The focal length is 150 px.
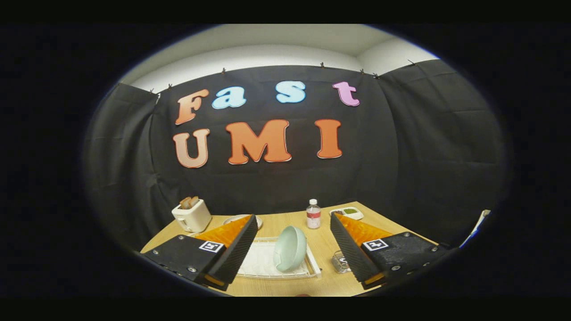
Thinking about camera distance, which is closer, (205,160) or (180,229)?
(180,229)

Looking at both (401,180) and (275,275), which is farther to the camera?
(401,180)

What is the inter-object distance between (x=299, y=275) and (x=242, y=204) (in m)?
0.588

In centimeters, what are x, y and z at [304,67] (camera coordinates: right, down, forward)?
(9.7, -69.7, 69.8)

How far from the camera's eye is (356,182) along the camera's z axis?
2.760 feet

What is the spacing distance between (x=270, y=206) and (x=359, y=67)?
1.312m

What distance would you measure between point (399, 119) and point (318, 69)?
2.040 feet

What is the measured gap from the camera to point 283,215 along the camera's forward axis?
742 millimetres

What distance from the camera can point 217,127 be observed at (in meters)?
0.715

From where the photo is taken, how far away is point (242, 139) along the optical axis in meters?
0.741

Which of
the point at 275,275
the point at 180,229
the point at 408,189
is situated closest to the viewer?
the point at 275,275

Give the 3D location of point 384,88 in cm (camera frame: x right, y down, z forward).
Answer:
(65.8, -61.9, 70.1)

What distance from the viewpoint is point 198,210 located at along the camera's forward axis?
55.9 cm

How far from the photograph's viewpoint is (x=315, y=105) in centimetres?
74.4

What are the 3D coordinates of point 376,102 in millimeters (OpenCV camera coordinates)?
(565, -471, 735)

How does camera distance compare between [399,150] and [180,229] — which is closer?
[180,229]

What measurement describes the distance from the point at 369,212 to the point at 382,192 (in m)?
0.292

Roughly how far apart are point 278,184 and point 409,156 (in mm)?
819

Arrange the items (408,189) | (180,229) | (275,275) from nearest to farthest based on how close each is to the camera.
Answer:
(275,275) → (180,229) → (408,189)

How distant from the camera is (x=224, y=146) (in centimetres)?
73.7

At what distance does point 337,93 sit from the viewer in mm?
742

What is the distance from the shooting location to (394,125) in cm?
73.8

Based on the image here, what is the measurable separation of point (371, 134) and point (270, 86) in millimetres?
684
